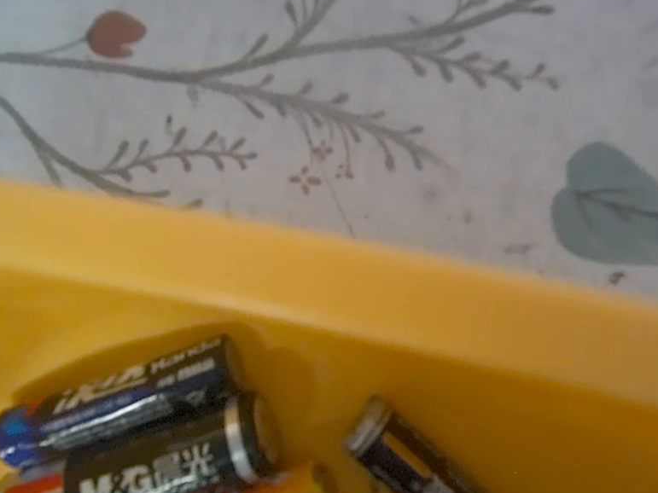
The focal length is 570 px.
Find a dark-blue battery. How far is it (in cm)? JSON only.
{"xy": [177, 384], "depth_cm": 9.6}
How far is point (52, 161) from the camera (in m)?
0.11
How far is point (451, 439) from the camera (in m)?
0.10
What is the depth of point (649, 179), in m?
0.10
